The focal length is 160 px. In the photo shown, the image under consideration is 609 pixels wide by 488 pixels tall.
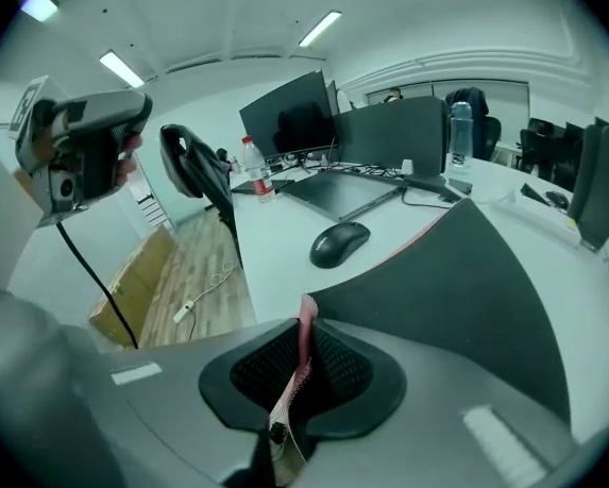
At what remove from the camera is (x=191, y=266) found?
5.626ft

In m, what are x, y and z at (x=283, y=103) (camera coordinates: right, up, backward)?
(-0.107, 0.691, -0.632)

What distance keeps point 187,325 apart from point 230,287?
1.580 ft

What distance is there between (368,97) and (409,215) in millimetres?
4690

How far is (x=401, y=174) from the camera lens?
442 mm

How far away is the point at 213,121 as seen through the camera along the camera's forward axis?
2.732m

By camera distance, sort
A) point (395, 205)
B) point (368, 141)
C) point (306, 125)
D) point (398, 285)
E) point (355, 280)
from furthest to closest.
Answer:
point (306, 125) → point (368, 141) → point (395, 205) → point (355, 280) → point (398, 285)

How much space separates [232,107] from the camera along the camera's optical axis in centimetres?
276.8

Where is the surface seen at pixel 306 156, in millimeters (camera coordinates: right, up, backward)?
(14, 601, -1019)

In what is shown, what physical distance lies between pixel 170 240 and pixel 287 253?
2.974 metres

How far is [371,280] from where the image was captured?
0.632 feet

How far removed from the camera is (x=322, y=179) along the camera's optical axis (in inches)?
21.13

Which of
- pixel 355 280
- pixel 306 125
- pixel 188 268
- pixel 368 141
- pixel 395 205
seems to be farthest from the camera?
pixel 188 268

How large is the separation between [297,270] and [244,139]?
44.4cm

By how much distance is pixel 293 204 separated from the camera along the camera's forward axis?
0.460 m

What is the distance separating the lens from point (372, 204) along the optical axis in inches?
13.04

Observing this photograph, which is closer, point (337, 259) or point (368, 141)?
point (337, 259)

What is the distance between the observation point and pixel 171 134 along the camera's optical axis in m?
0.431

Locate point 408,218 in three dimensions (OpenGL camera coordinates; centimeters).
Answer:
(20.6, 5.0, -28.2)

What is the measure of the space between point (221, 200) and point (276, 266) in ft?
1.475

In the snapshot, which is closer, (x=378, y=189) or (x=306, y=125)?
(x=378, y=189)

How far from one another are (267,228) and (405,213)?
1.033 ft

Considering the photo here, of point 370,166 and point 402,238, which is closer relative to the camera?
point 402,238
